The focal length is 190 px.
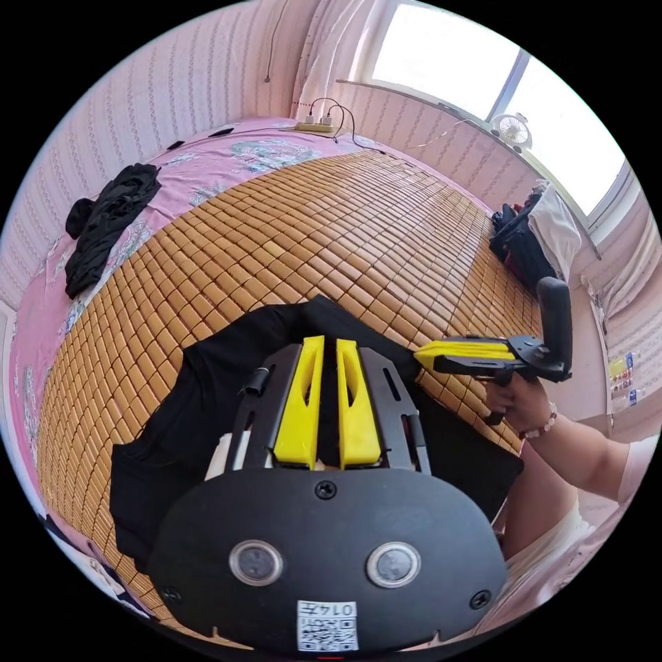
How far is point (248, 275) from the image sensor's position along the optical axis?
0.824 feet

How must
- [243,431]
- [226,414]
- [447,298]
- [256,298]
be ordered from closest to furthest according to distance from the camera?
1. [243,431]
2. [226,414]
3. [256,298]
4. [447,298]

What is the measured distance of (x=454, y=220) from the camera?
443 millimetres

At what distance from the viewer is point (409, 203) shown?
422 millimetres

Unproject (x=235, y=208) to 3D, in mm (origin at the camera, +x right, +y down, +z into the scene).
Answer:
(-195, -258, 306)

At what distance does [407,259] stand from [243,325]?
293 millimetres

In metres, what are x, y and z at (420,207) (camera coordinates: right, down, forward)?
(0.238, -0.357, 0.426)

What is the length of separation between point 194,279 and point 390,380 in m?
0.29

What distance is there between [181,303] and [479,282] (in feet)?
1.81

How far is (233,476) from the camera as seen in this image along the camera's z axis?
4.6 cm

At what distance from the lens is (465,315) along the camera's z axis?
297 mm

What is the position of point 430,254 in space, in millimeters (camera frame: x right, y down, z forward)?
(197, -171, 344)

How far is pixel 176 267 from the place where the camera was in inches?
9.32

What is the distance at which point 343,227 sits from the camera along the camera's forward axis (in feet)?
1.07

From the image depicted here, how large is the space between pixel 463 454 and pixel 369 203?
20.09 inches

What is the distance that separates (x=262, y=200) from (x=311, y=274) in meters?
0.23

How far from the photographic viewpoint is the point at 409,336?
0.26 m

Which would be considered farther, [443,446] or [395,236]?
[395,236]

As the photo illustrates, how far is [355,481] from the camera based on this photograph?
0.156 feet

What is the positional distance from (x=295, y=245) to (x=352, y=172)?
0.39 metres

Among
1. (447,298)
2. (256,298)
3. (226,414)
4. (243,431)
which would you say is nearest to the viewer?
(243,431)

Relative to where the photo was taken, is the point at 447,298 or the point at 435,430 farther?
the point at 447,298

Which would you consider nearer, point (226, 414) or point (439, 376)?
point (226, 414)
